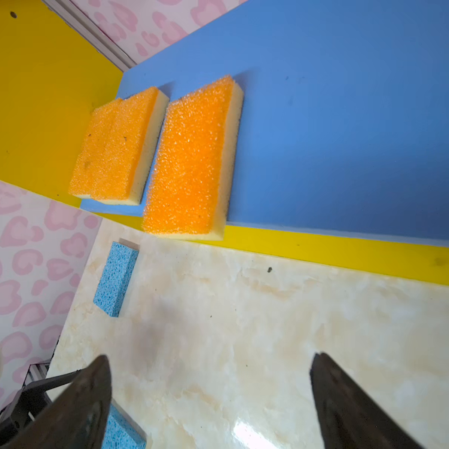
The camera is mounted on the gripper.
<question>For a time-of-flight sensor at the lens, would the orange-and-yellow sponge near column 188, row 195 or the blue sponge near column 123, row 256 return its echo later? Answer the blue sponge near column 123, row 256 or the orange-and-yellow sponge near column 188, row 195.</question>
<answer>The blue sponge</answer>
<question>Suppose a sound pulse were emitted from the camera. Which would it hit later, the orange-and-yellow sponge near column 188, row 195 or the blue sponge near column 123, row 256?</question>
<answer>The blue sponge</answer>
